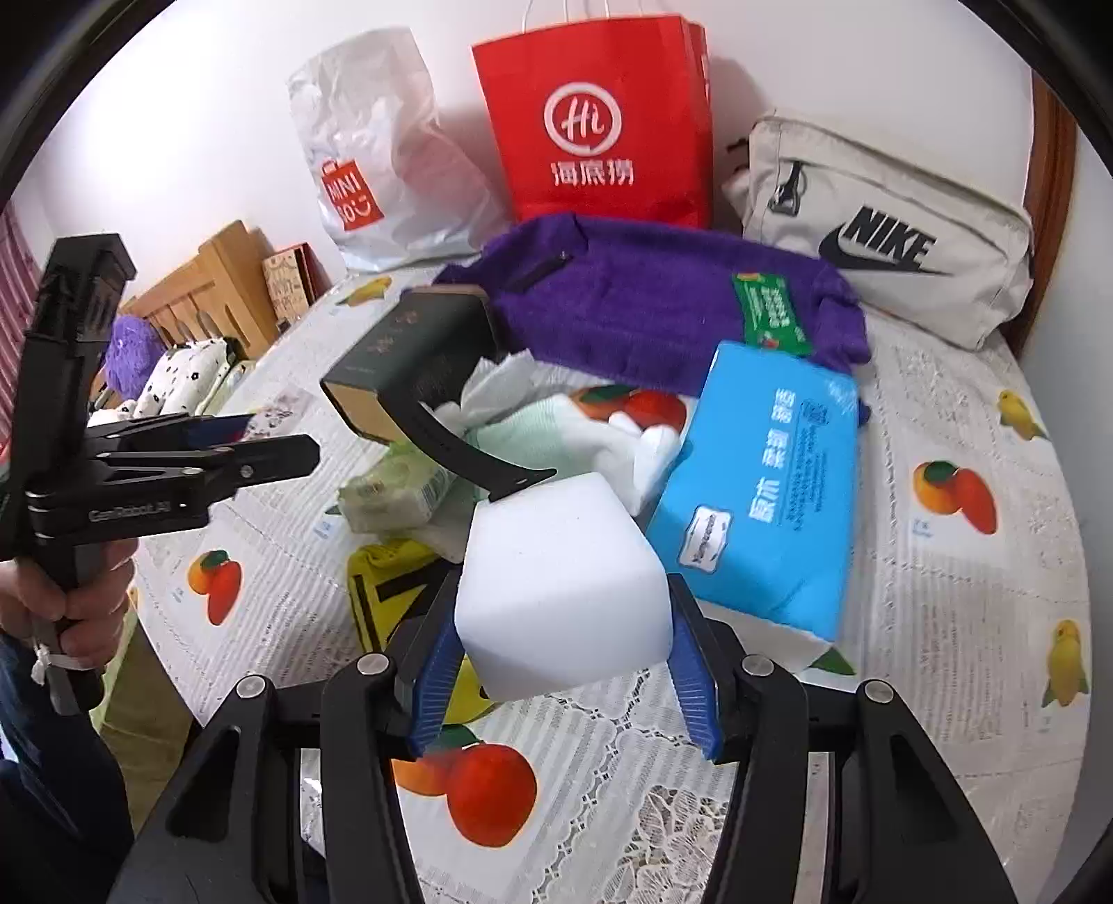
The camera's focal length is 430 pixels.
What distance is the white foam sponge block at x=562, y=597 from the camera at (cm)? 9.7 cm
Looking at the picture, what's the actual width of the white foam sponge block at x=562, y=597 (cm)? 5.0 cm
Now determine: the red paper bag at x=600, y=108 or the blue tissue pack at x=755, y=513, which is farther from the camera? the red paper bag
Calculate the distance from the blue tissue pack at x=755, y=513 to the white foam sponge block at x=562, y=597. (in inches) 3.9 in
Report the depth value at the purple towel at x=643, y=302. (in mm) 351 mm
